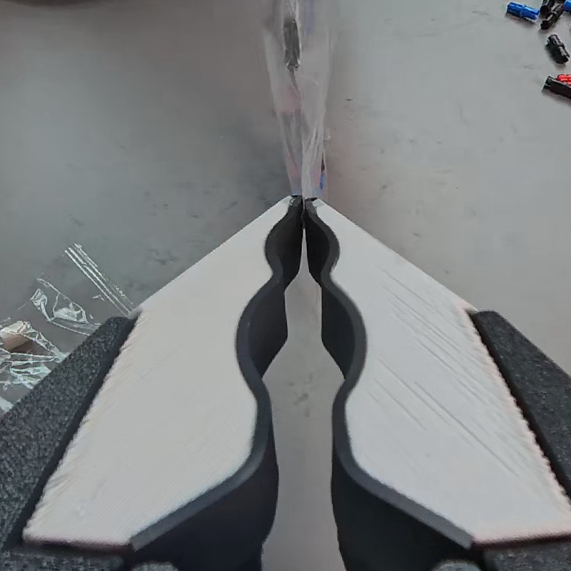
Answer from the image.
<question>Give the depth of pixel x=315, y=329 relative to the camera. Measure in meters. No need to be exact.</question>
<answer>Estimated at 0.20 m.</answer>
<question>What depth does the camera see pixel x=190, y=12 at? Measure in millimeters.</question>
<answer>Depth: 294 mm.</answer>
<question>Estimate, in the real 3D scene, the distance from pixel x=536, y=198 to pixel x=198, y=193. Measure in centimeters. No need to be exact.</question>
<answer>I'd say 14 cm.</answer>
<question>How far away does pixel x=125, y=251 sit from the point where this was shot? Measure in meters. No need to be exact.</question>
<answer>Depth: 0.22 m.</answer>
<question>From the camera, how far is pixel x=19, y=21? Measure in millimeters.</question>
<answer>It's 295 mm away.</answer>
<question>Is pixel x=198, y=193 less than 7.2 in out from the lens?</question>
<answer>no</answer>
